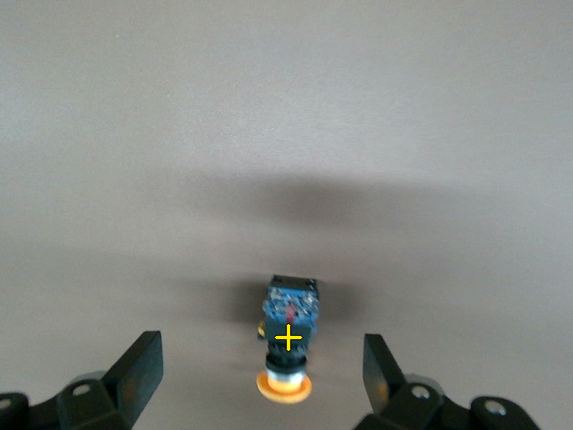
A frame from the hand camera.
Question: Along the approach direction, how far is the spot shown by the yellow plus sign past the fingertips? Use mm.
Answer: Approx. 57 mm.

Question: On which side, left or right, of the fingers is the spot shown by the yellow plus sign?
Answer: Right.

